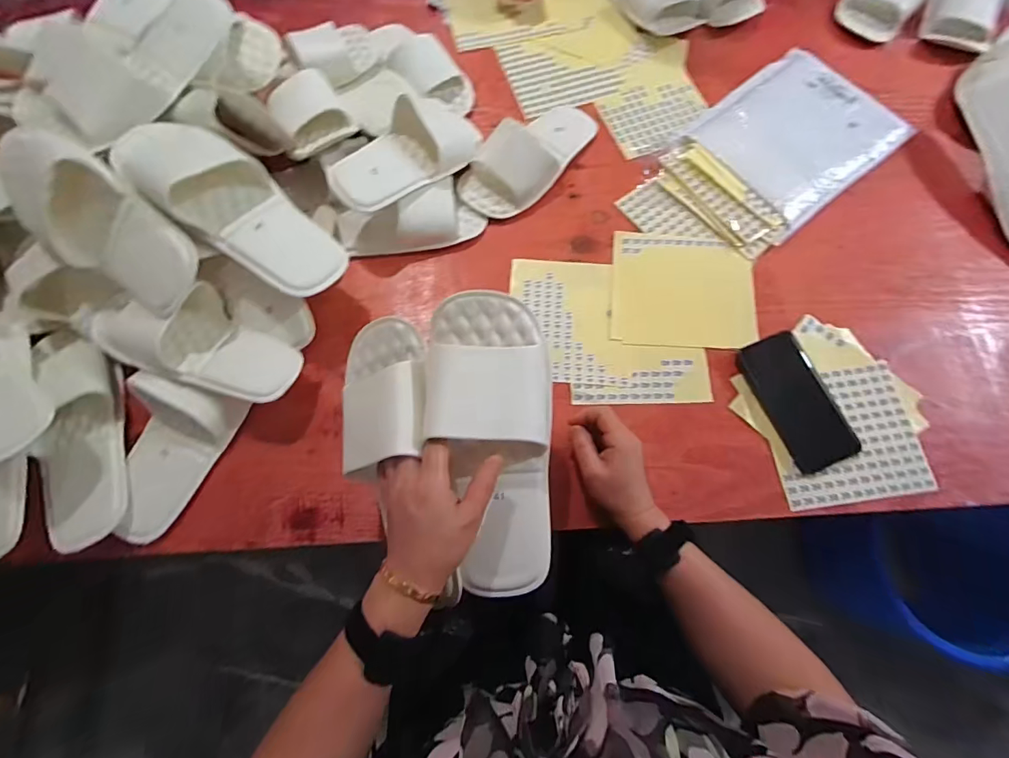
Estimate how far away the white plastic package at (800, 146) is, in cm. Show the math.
Edges: (770, 244), (913, 129)
Physical size parallel to the image plane ≈ 26.5 cm
Apparent size = √((913 − 770)² + (244 − 129)²) = 184 px
Focal length ≈ 470 px
Distance from the camera = focal length × physical size / apparent size = 470 × 26.5 / 184 = 67.7 cm
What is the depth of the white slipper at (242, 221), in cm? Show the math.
Edges: (137, 127), (332, 285)
Physical size parallel to the image plane ≈ 27.3 cm
Apparent size = √((332 − 137)² + (285 − 127)²) = 251 px
Distance from the camera = focal length × physical size / apparent size = 470 × 27.3 / 251 = 51.1 cm
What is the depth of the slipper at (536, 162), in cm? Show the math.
Edges: (571, 106), (478, 214)
Physical size parallel to the image plane ≈ 19.6 cm
Apparent size = √((571 − 478)² + (214 − 106)²) = 143 px
Distance from the camera = focal length × physical size / apparent size = 470 × 19.6 / 143 = 64.4 cm
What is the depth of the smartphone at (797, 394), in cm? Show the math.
Edges: (758, 340), (834, 464)
Physical size parallel to the image plane ≈ 17.3 cm
Apparent size = √((834 − 758)² + (464 − 340)²) = 145 px
Distance from the camera = focal length × physical size / apparent size = 470 × 17.3 / 145 = 56.1 cm
